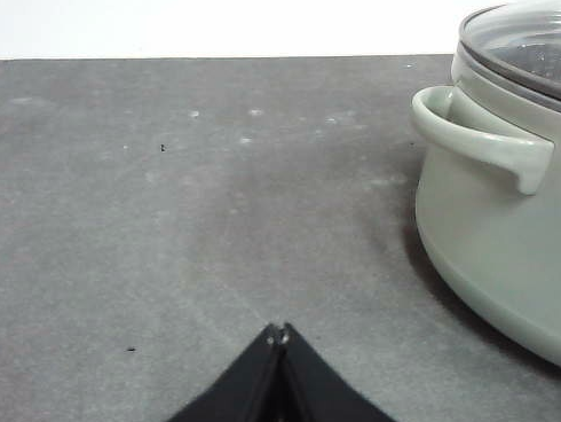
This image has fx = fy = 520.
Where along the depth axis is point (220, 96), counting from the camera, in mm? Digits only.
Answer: 592
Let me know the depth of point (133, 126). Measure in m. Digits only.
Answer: 0.515
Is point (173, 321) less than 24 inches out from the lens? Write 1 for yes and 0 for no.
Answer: 1
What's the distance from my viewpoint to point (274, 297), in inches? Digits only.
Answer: 12.2
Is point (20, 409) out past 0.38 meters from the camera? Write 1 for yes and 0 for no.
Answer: 0
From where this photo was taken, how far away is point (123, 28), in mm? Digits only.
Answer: 692
